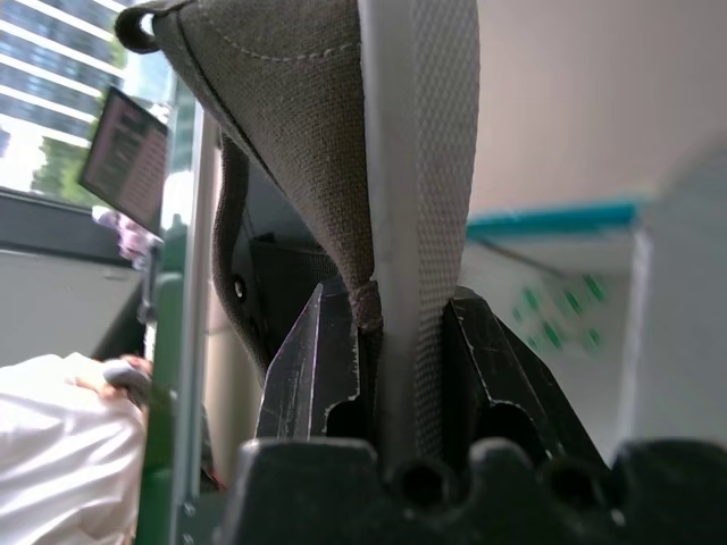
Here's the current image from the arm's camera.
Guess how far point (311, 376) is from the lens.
2.4 inches.

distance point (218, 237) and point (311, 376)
~3.1 inches

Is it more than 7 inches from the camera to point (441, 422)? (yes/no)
no

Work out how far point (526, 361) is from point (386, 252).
Approximately 1.0 inches.

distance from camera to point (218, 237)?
Point (218, 237) sits about 5.1 inches away.

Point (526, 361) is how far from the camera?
Roughly 2.6 inches.

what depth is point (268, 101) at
3.0 inches.

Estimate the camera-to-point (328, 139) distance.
Around 2.9 inches.

